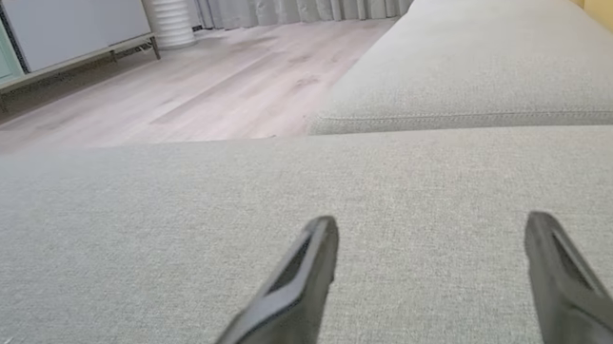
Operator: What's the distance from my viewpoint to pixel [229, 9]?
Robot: Approx. 411.0cm.
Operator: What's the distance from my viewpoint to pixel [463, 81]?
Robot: Approx. 67.2cm.
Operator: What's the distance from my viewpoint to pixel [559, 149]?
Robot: Approx. 36.6cm.
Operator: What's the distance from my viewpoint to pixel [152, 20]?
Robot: Approx. 324.6cm.
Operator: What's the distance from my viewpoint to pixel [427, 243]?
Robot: Approx. 28.0cm.
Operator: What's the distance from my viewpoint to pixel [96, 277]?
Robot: Approx. 32.7cm.
